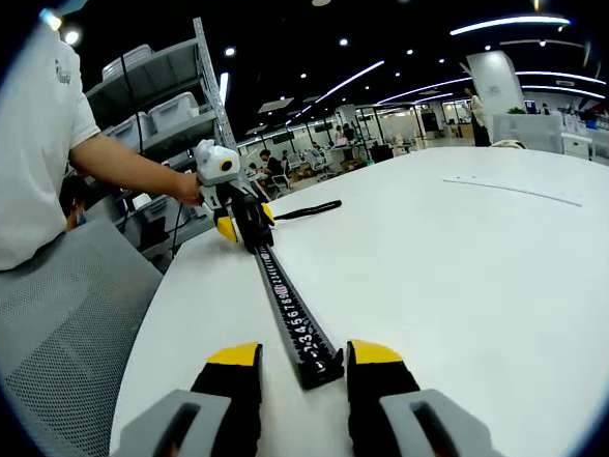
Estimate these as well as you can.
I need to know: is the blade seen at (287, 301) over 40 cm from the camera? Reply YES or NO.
NO
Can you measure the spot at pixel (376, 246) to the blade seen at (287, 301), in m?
0.119 m
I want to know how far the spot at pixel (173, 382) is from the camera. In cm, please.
12.0 cm
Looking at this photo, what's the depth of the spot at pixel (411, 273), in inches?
6.7 in
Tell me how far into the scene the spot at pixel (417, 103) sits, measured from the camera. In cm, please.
490.7 cm
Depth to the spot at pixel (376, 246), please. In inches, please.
9.2 in
